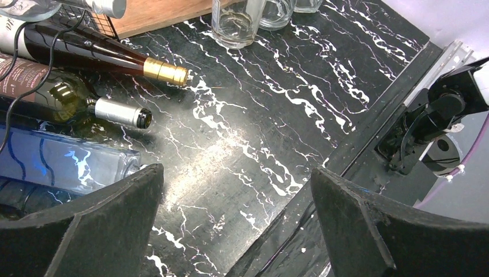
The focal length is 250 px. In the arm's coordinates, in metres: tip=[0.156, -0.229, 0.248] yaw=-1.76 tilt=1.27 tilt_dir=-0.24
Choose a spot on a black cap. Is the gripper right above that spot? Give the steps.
Black cap: pixel (145, 118)
Going straight down, the gripper lands at: (211, 213)
Error right in the image ≈ -0.099 m
Error up in the image ≈ 0.115 m
Image right, in the arm's axes = (cos(yaw), sin(yaw)) = (cos(-1.76), sin(-1.76)) = (-0.188, -0.982)
Image up, in the arm's axes = (-sin(yaw), cos(yaw)) = (0.982, -0.188)
Move = error right × image right + error up × image up = -0.099 × (-0.188, -0.982) + 0.115 × (0.982, -0.188) = (0.132, 0.076) m
Goal = tip + move = (0.156, -0.229) + (0.132, 0.076) = (0.288, -0.153) m
Distance to move = √(0.132² + 0.076²) = 0.152 m
Lined up (within 0.02 m)? 0.152 ≥ 0.02, so no
